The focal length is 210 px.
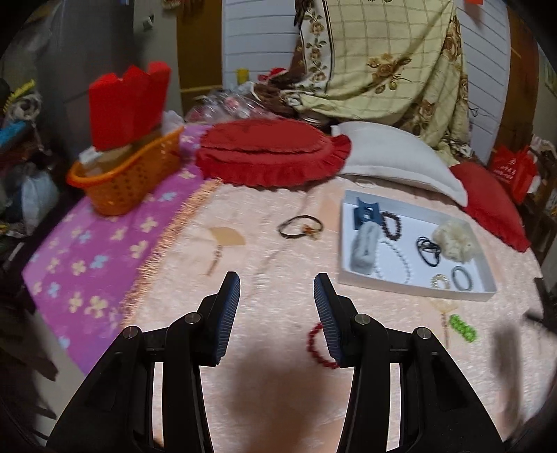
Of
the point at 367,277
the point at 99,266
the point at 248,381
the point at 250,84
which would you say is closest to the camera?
the point at 248,381

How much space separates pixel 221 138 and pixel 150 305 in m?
0.406

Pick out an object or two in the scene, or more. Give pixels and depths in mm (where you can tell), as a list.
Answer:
- cream scrunchie (454, 240): 318 mm
- white pillow (400, 157): 455 mm
- pearl necklace (400, 256)
- brown bracelet (300, 227)
- red pillow (491, 206)
- orange basket (129, 181): 372 mm

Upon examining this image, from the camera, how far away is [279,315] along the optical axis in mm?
259

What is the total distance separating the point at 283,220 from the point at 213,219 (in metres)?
0.130

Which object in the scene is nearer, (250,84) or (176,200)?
(176,200)

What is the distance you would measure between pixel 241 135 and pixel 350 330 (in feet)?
1.621

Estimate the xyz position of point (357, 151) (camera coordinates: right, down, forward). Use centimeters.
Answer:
(20.4, -19.2, 48.2)

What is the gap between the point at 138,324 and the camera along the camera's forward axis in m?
0.228

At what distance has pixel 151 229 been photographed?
367mm

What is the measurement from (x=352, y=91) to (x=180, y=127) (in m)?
0.782

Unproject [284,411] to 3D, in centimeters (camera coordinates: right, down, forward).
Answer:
(0.9, 19.7, 16.8)

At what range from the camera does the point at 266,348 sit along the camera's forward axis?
0.225 meters

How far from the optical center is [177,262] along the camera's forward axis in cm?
31.3

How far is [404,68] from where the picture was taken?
64.4cm

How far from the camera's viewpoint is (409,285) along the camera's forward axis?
25.7 centimetres

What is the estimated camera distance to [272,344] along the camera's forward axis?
230mm

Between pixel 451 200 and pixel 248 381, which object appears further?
pixel 451 200
